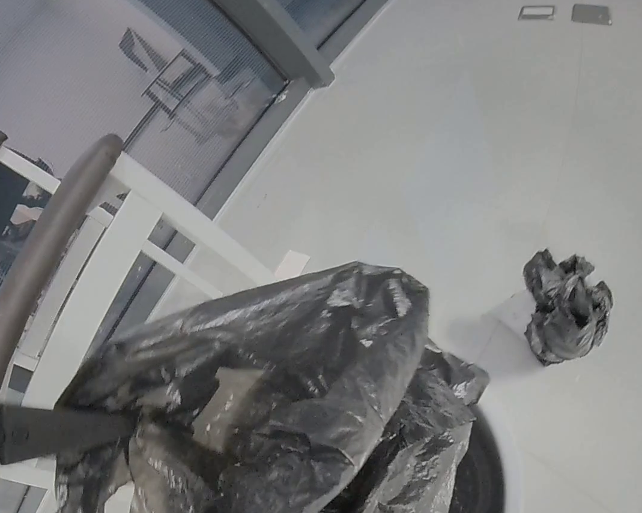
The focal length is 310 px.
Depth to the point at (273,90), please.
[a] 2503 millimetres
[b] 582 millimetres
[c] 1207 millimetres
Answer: [c] 1207 millimetres
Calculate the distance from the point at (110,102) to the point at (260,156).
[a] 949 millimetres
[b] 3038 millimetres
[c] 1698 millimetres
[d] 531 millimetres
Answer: [d] 531 millimetres
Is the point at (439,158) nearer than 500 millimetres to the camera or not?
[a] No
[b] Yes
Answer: [a] No
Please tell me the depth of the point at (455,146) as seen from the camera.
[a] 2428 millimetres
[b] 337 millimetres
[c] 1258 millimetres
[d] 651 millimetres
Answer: [d] 651 millimetres
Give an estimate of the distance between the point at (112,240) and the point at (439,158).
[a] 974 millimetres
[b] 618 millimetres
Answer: [b] 618 millimetres
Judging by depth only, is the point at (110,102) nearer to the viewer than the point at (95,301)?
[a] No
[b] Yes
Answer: [a] No
